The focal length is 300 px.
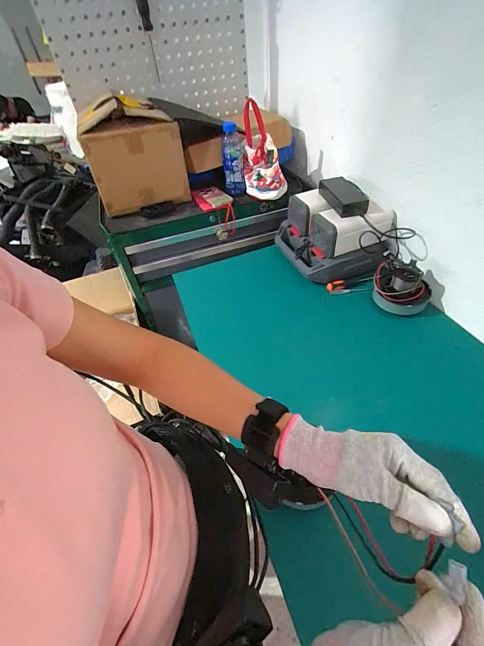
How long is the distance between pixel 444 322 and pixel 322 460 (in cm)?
63.8

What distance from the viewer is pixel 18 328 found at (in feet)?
0.621

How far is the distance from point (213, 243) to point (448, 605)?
38.29 inches

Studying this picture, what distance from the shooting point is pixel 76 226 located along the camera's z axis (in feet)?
4.884

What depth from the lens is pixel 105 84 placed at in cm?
94.0

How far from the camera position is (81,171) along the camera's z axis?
73.26 inches

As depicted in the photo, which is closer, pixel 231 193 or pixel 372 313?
pixel 372 313

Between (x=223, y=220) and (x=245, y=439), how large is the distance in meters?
0.809

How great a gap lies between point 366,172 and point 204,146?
1.818ft

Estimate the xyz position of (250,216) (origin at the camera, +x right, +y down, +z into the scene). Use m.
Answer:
(0.028, -0.352, 0.987)

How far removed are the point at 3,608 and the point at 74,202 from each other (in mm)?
1697

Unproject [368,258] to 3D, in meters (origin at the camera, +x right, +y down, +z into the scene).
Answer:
(0.346, -0.175, 0.813)

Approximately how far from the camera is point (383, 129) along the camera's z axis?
2.870 feet

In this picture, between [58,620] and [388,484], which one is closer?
[58,620]

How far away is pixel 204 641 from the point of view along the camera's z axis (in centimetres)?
23.5

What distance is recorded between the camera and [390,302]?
2.405 ft

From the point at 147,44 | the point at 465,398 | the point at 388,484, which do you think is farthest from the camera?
the point at 147,44

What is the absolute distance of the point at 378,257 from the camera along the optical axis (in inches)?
31.75

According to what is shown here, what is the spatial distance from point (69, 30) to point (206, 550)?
139.9 cm

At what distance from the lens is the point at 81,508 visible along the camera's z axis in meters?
0.169

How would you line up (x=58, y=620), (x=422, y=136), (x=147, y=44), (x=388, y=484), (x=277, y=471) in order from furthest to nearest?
(x=147, y=44), (x=422, y=136), (x=277, y=471), (x=388, y=484), (x=58, y=620)

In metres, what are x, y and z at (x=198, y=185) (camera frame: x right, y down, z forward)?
(-0.153, -0.483, 1.046)

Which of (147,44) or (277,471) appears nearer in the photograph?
(277,471)
